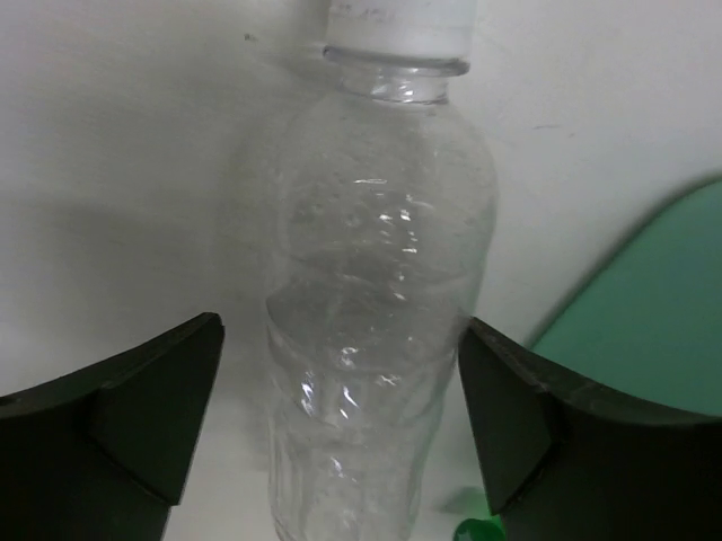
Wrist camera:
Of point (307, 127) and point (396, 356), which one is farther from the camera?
Point (396, 356) sits farther back.
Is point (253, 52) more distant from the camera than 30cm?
no
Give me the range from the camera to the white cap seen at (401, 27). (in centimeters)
11.9cm or so.
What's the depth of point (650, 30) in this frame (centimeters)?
It's about 13.9cm away.
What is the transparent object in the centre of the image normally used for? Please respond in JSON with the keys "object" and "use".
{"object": "plastic bottle", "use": "holding drinks or other liquids"}
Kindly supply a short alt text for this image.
Clear plastic bottle between dark gripper fingers
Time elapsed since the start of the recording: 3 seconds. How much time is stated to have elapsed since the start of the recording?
3 seconds
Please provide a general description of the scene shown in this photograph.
A clear plastic bottle with a white cap lies on a pale surface between two dark gripper fingers. A flat green object with a rounded edge is partly visible on the right, and a small bright green item appears near the bottom edge.
